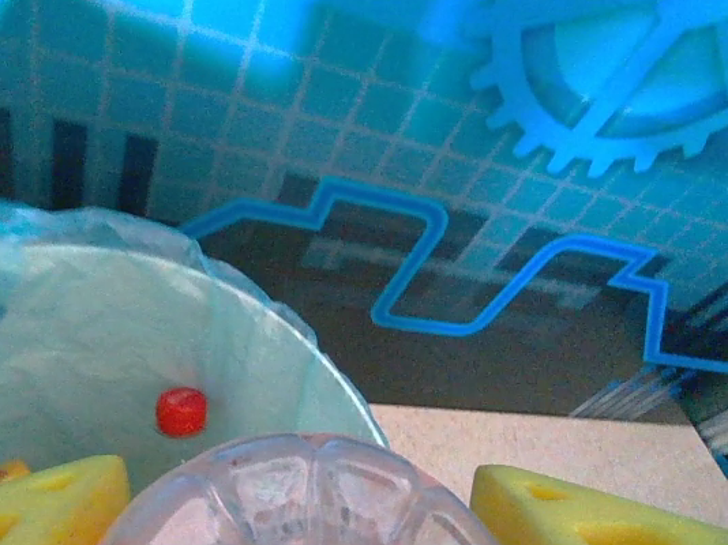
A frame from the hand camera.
- depth at the pale blue liner near (60, 330): 29 centimeters
- grip width for the red cap near (180, 410): 3 centimeters
- the red cap near (180, 410) observed depth: 31 centimeters
